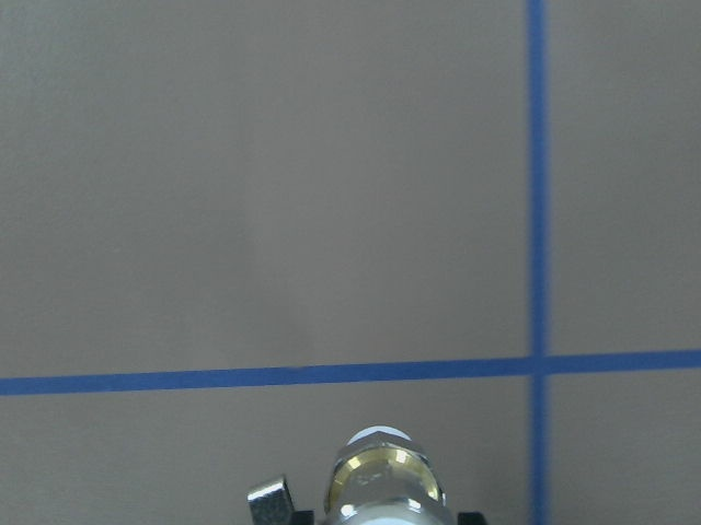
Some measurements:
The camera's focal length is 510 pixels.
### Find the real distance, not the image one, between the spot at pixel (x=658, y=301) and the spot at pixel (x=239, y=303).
9.3 inches.

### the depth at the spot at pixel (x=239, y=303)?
11.5 inches.

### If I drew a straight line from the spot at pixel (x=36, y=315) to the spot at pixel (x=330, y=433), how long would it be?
7.3 inches.

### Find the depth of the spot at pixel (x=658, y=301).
11.2 inches.

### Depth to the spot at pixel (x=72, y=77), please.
11.5 inches.

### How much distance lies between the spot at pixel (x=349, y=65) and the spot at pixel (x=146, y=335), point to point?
7.6 inches.

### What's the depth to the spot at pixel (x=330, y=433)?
11.5 inches.

